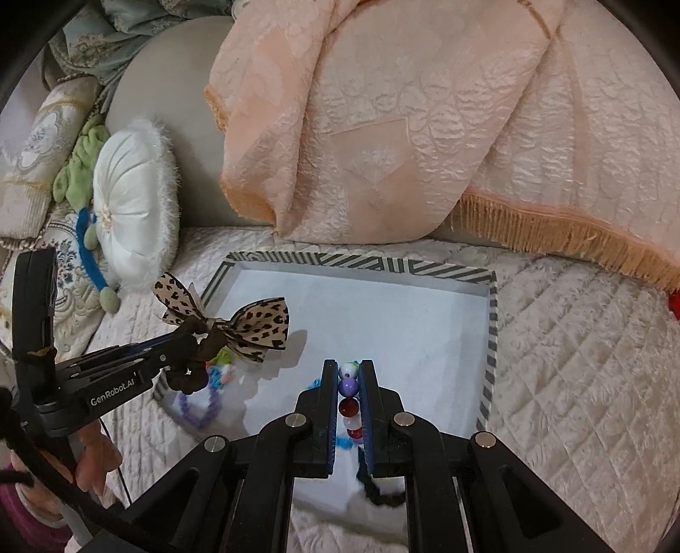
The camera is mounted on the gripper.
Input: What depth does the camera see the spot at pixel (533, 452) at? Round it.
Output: Maybe 6 inches.
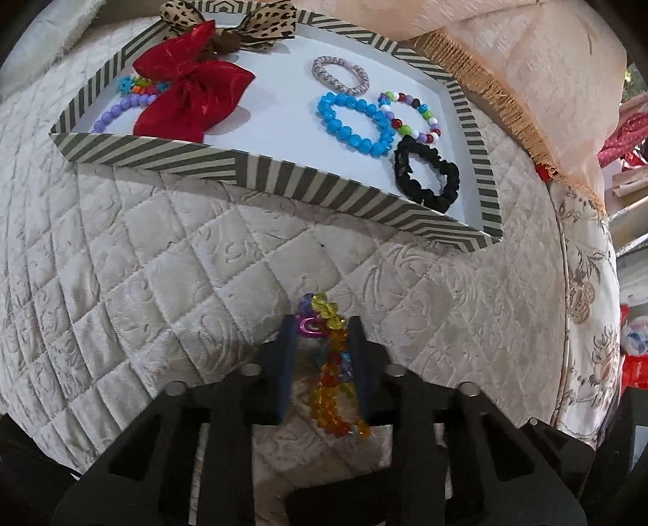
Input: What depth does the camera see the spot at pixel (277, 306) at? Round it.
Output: Maybe 5 inches.
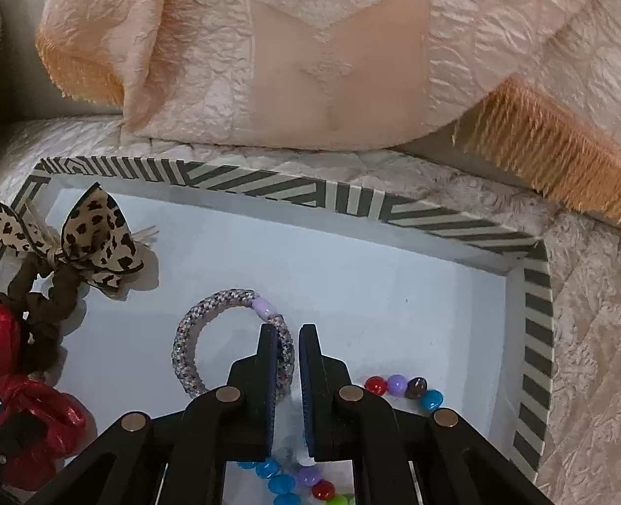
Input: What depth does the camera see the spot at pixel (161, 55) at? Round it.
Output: Maybe 6 inches.
